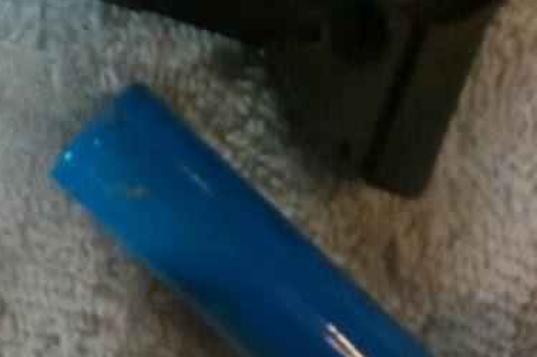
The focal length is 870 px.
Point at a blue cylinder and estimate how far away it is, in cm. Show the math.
Location: (150, 179)
Edges: (230, 340), (317, 248)
Apparent span = sqrt((317 - 230)^2 + (340 - 248)^2) = 127 px
Actual span: about 1.7 cm
Depth = focal length * actual span / apparent span = 870 * 1.7 / 127 = 11.6 cm
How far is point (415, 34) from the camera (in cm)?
11.0
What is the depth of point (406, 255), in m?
0.12
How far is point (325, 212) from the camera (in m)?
0.12
